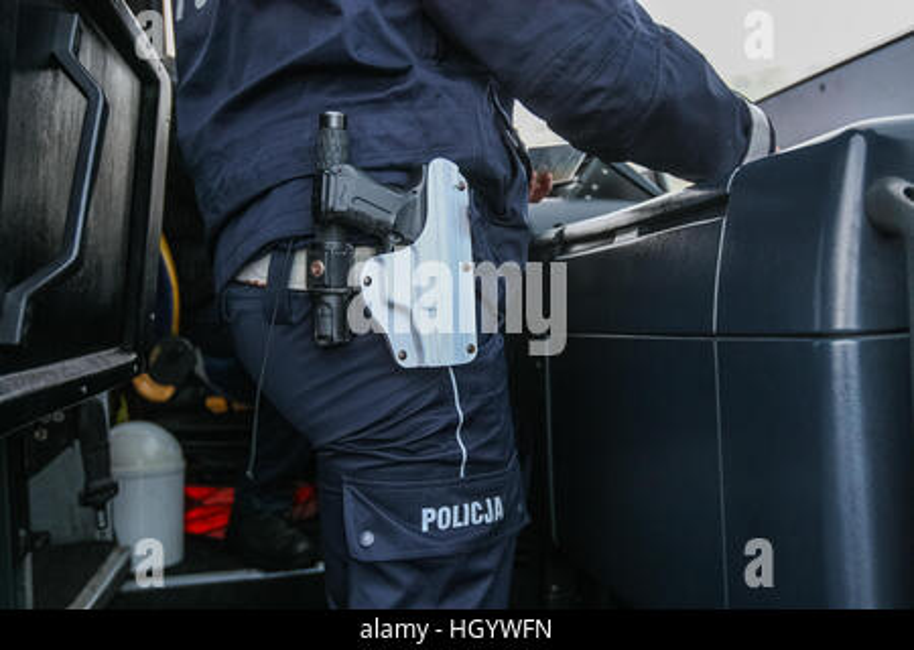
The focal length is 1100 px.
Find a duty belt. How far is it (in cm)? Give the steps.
Position in the image: (297, 271)
Edge pixels: (236, 277), (376, 252)
Span in pixels = √((376 - 236)² + (277 - 252)²) = 142 px
Actual span ≈ 14.4 cm
Distance = focal length · actual span / span in pixels = 1100 · 14.4 / 142 = 111.5 cm
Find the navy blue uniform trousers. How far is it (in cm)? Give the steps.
Position in the image: (390, 453)
Edge pixels: (236, 283), (504, 604)
Span in pixels = √((504 - 236)² + (604 - 283)²) = 418 px
Actual span ≈ 41.1 cm
Distance = focal length · actual span / span in pixels = 1100 · 41.1 / 418 = 108.2 cm
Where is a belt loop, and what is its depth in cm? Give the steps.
Position in the image: (279, 285)
Edge pixels: (277, 323), (287, 242)
Span in pixels = √((287 - 277)² + (323 - 242)²) = 82 px
Actual span ≈ 8.1 cm
Distance = focal length · actual span / span in pixels = 1100 · 8.1 / 82 = 108.7 cm
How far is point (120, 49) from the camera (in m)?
1.214
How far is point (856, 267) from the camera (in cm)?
93.2
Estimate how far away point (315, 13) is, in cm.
109.6
